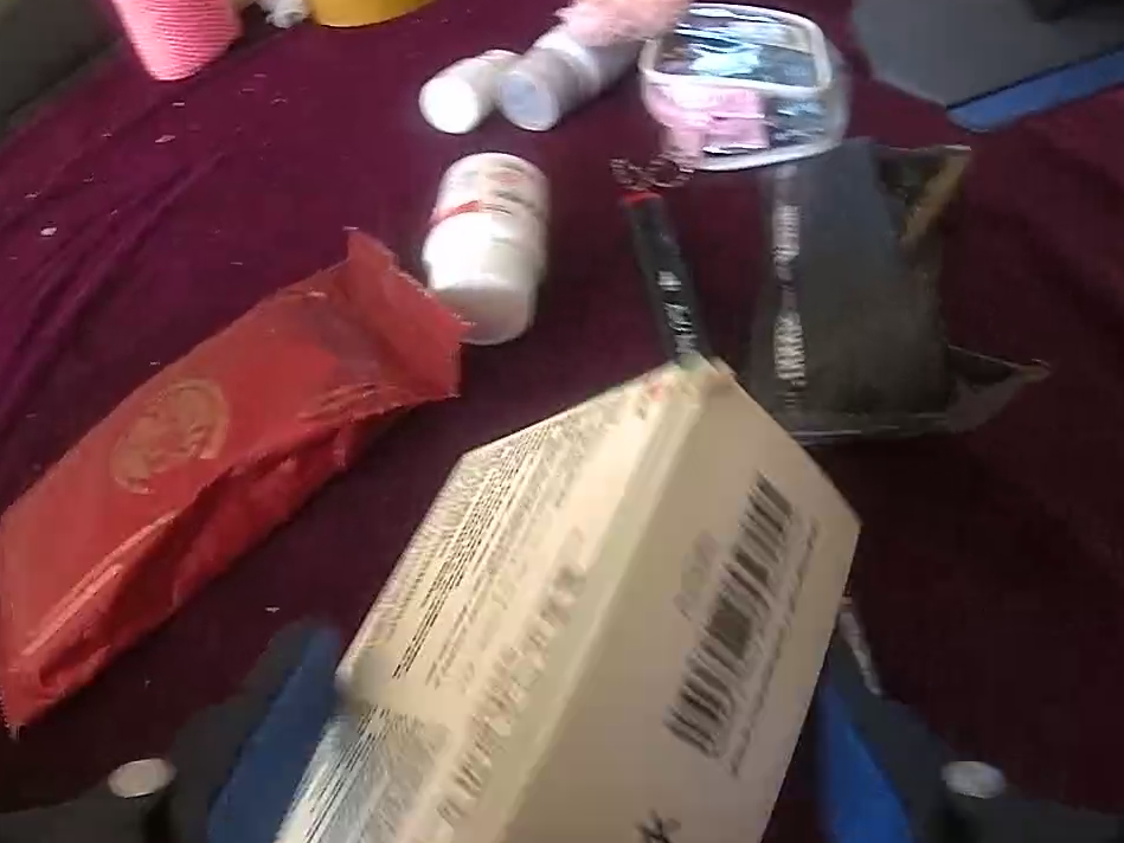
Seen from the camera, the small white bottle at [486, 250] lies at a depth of 19 centimeters.
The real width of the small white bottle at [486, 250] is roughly 3 centimeters.
